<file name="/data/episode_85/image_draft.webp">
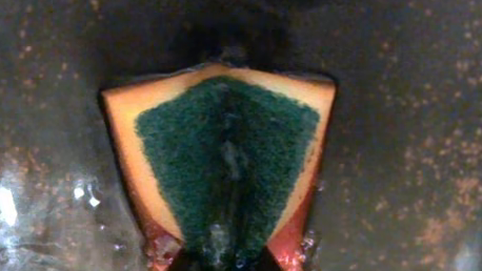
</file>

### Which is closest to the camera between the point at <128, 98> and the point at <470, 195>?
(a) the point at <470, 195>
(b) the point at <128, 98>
(b) the point at <128, 98>

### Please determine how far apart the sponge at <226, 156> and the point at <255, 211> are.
0.6 inches

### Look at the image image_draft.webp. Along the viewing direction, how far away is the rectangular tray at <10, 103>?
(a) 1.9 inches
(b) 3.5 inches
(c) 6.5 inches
(b) 3.5 inches

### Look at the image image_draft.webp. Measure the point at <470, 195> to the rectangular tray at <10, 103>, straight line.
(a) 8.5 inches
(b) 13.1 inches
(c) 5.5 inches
(c) 5.5 inches

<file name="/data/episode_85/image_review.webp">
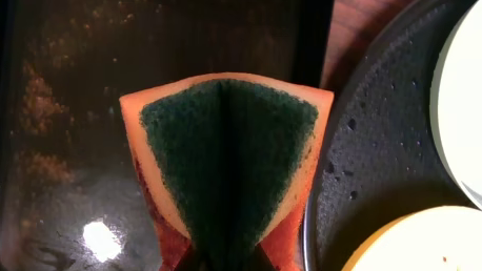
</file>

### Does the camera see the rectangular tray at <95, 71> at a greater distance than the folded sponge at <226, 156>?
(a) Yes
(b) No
(a) Yes

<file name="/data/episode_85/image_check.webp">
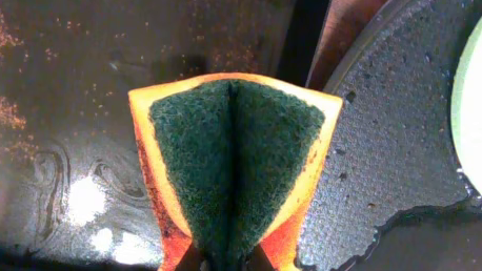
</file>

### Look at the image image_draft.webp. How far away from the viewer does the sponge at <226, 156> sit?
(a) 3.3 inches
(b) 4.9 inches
(a) 3.3 inches

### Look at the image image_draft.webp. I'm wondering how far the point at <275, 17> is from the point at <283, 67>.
0.5 inches

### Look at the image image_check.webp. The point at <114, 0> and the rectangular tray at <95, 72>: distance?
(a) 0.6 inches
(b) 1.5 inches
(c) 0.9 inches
(b) 1.5 inches

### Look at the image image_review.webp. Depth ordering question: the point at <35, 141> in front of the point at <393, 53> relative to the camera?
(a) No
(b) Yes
(b) Yes

